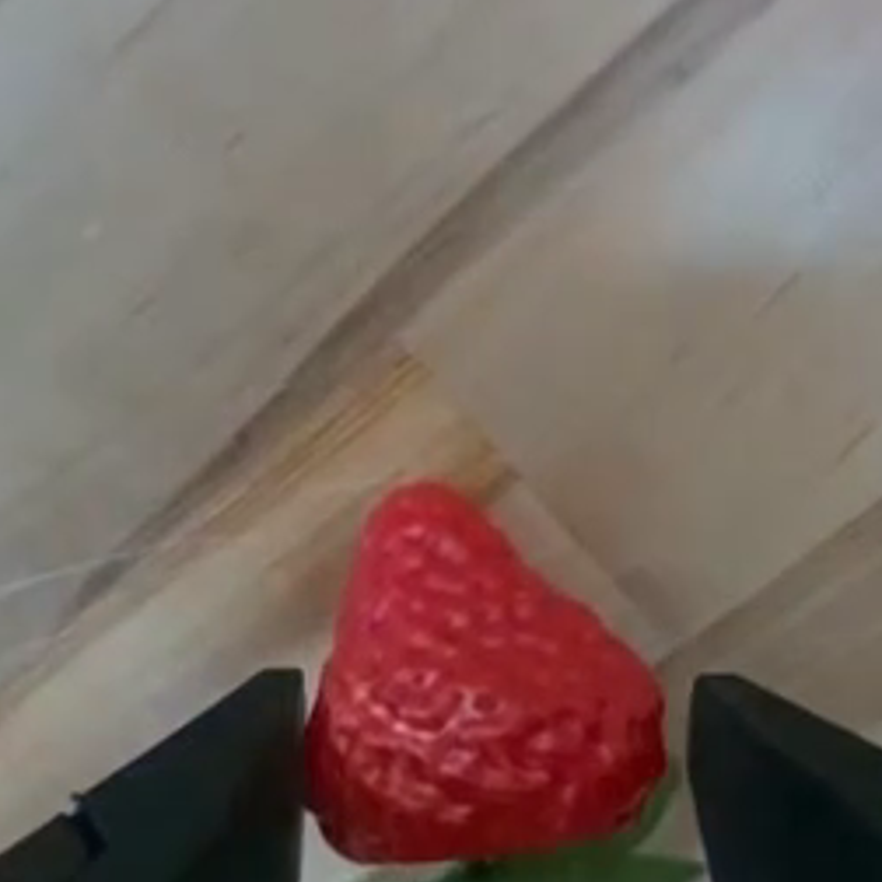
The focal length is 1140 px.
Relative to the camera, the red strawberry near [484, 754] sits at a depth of 4.0 in.
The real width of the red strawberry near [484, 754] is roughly 1.2 in.
